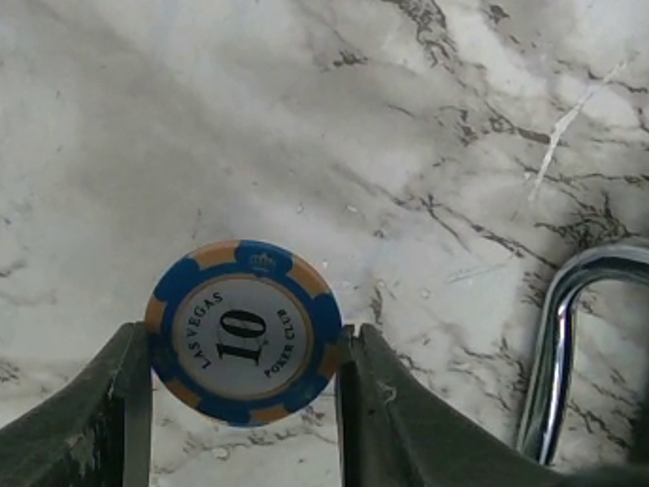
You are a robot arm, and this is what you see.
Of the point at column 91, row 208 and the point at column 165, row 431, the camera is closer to the point at column 165, row 431.
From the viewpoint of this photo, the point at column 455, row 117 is 7.1 inches away.
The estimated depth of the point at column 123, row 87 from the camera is 6.6 inches.
